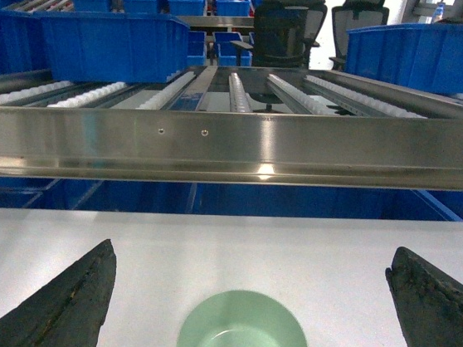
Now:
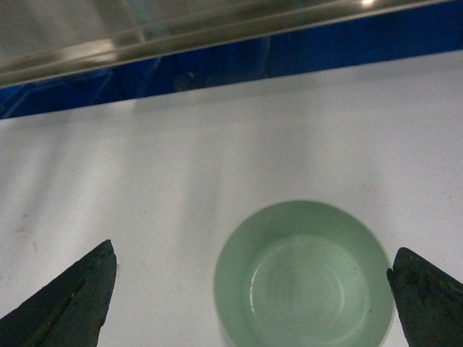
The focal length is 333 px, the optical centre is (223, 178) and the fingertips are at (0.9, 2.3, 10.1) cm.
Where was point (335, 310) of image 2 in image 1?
out of view
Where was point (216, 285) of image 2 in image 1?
out of view
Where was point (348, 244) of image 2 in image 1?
[274, 331]
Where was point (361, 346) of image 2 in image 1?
out of view
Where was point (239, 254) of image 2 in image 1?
[193, 331]
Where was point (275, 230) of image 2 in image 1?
[219, 317]
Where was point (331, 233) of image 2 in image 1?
[262, 323]
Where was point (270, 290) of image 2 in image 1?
out of view
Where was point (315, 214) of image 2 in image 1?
[252, 304]
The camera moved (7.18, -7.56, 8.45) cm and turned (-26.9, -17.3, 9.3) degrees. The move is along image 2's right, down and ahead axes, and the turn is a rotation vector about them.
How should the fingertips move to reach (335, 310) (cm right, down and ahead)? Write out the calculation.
Match in image 1: out of view, so can't triangulate
Estimated depth: about 23.8 cm
Right of the camera = (x - centre x) * depth / focal length = (335 - 223) * 23.8 / 333 = 8.0 cm
Down from the camera = (y - centre y) * depth / focal length = (310 - 178) * 23.8 / 333 = 9.4 cm
From the fingertips = (right, down, depth) - fingertips = (8.0, 9.4, 23.8) - (0.9, 2.3, 10.1) = (7.1, 7.1, 13.7) cm
Between the fingers? no
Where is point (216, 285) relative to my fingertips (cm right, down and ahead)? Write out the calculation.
Match in image 1: out of view, so can't triangulate
Estimated depth: about 23.5 cm
Right of the camera = (x - centre x) * depth / focal length = (216 - 223) * 23.5 / 333 = -0.5 cm
Down from the camera = (y - centre y) * depth / focal length = (285 - 178) * 23.5 / 333 = 7.6 cm
From the fingertips = (right, down, depth) - fingertips = (-0.5, 7.6, 23.5) - (0.9, 2.3, 10.1) = (-1.4, 5.3, 13.4) cm
Between the fingers? no
